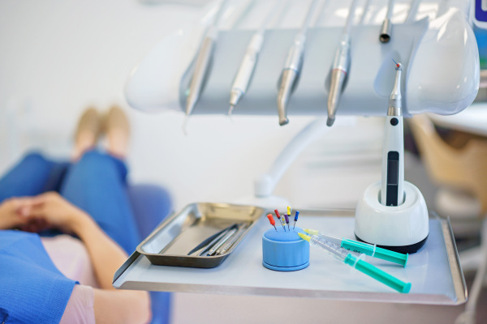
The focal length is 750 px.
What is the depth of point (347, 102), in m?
0.929
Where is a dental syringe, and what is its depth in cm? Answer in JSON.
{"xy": [356, 262], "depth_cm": 81.4}
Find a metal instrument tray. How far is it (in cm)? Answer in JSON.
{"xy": [194, 233], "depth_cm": 97.2}
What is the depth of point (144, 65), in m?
1.049
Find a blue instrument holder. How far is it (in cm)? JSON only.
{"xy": [285, 249], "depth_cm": 83.4}
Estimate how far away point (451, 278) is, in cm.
80.3
